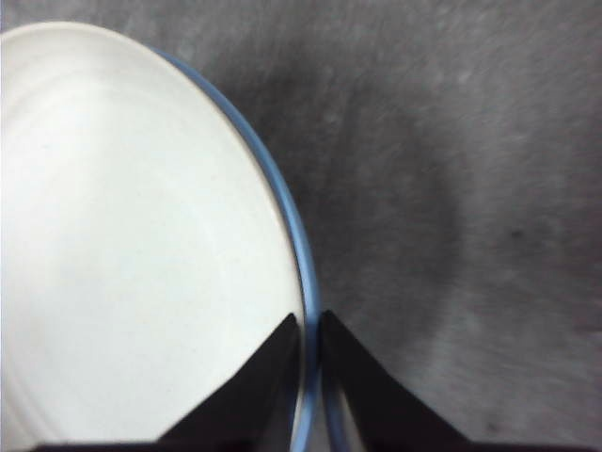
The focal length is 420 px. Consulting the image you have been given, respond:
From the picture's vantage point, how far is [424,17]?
22.8 cm

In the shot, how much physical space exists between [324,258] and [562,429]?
123mm

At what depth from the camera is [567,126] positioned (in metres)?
0.19

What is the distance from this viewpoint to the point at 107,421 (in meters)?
0.17

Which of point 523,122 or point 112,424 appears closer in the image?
point 112,424

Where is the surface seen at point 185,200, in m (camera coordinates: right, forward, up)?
(-0.042, 0.147, 0.009)

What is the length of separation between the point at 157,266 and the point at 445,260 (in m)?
0.12

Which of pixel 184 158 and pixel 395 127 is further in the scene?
pixel 395 127

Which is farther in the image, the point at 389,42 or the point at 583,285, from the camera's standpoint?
the point at 389,42

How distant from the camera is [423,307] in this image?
195mm

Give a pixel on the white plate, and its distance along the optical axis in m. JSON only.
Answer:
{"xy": [132, 246], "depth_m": 0.157}

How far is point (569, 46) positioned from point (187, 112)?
6.92 inches

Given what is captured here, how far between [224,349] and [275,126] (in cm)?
14.4

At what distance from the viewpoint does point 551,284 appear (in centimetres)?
17.7

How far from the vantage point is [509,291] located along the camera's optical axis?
18.2cm

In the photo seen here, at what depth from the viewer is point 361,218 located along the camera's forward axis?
216 mm

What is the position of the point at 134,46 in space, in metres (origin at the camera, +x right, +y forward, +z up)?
(-0.057, 0.141, 0.059)

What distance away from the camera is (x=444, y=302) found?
7.55 inches
